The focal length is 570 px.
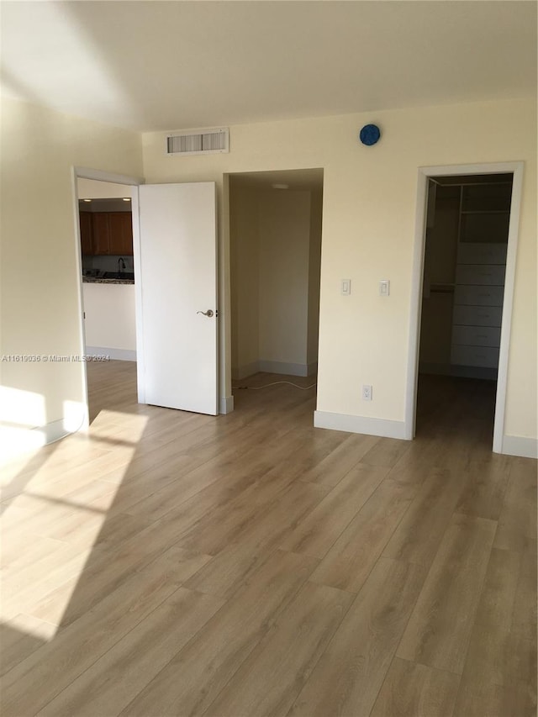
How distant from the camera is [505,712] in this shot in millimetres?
1870

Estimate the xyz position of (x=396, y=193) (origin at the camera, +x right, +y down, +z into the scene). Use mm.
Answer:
(949, -1228, 4246)

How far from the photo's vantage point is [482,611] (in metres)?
2.40

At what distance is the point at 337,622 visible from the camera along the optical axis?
91.2 inches

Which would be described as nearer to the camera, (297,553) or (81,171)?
(297,553)

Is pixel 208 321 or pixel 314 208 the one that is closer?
pixel 208 321

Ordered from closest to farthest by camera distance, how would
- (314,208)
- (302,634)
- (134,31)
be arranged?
(302,634)
(134,31)
(314,208)

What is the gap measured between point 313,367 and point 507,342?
3092 millimetres

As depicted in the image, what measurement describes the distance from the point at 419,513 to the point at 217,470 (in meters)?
1.36

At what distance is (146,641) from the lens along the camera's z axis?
219cm

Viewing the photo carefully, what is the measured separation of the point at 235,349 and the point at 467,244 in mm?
2941

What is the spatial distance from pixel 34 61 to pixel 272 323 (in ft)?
13.7

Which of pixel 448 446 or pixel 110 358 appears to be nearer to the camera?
pixel 448 446

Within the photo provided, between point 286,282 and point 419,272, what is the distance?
8.71 feet

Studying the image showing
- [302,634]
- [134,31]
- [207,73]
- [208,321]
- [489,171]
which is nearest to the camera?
[302,634]

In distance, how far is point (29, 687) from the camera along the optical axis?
1.96 m

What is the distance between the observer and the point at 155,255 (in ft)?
16.7

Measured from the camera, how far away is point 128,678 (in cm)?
199

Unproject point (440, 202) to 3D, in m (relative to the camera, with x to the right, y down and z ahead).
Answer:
(2.04, -1.85, 6.78)

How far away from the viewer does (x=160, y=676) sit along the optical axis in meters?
2.01

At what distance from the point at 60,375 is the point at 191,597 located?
2.50 metres

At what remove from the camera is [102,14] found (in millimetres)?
2506

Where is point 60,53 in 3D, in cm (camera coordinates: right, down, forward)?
(-110, -161, 300)
